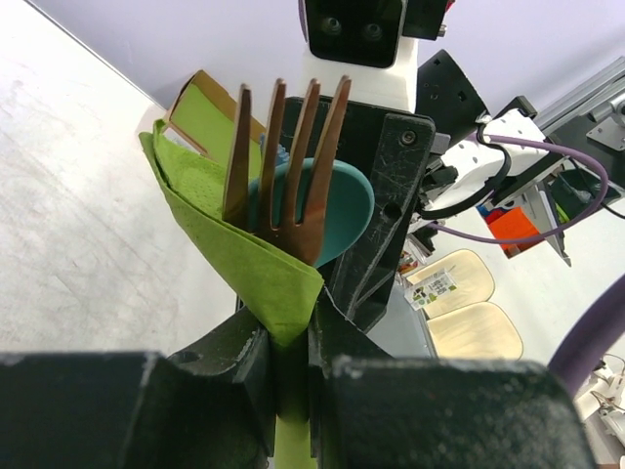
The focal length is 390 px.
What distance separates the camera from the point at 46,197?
14.07 inches

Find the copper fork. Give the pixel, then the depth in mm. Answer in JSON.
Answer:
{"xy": [294, 234], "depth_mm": 112}

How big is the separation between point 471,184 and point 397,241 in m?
0.23

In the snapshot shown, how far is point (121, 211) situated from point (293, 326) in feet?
1.27

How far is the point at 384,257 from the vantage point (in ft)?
0.63

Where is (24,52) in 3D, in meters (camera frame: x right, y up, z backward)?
(-0.331, 0.216, -0.441)

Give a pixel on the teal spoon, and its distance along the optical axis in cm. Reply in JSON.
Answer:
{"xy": [338, 210], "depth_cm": 12.8}

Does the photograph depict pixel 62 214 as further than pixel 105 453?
Yes

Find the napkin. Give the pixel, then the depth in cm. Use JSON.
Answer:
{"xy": [229, 238], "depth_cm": 10.0}

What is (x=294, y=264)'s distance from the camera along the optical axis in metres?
0.10

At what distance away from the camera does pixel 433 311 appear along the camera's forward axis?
2.36 metres

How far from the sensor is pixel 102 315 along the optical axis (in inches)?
13.21

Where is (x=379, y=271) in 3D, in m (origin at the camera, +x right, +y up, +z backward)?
(0.035, -0.016, -0.194)

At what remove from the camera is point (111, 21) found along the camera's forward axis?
0.57 metres

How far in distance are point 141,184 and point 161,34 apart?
0.926 ft

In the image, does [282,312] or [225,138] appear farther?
[225,138]

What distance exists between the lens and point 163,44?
1.980 feet

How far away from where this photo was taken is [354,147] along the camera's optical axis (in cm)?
17.0

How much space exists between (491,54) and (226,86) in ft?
1.46

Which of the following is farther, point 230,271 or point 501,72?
point 501,72
